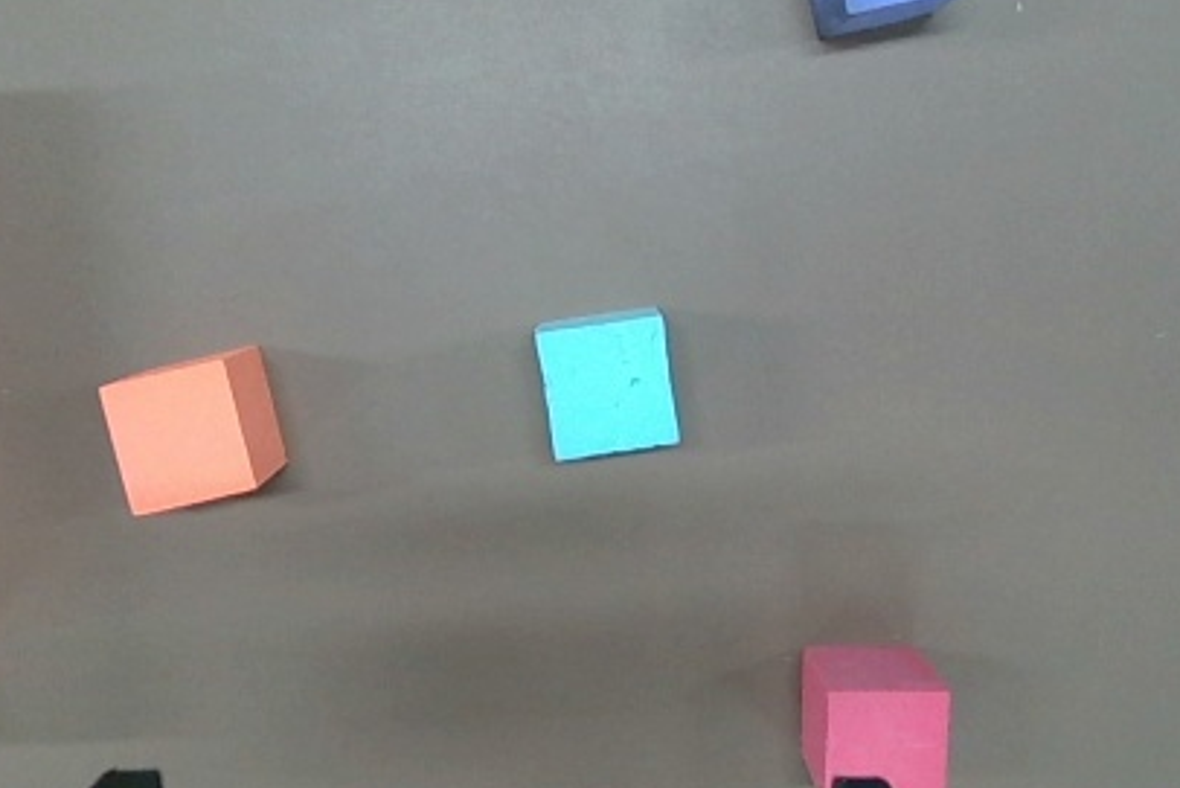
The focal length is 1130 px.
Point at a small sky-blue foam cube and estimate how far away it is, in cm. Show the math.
Location: (605, 370)
Edge pixels: (598, 318), (617, 451)
Size in pixels = sqrt((617 - 598)^2 + (451 - 318)^2) = 134 px
Real size: about 6.0 cm
Distance = focal length * real size / size in pixels = 1130 * 6.0 / 134 = 50.6 cm
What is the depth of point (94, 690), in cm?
59.0
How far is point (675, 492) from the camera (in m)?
0.578
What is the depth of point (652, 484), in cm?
57.7
